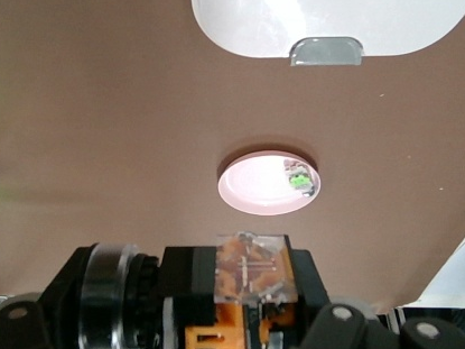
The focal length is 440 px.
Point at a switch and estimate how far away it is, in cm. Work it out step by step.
Location: (250, 297)
Opposite edges: (213, 293), (297, 325)
Size in the image = sqrt((297 - 213)^2 + (325 - 293)^2) = 90 px
Real size ≈ 2.6 cm
Distance from the camera = focal length * real size / size in the image = 440 * 2.6 / 90 = 12.7 cm
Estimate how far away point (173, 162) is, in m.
0.77
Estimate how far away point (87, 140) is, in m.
0.73
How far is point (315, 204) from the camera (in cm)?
85.4
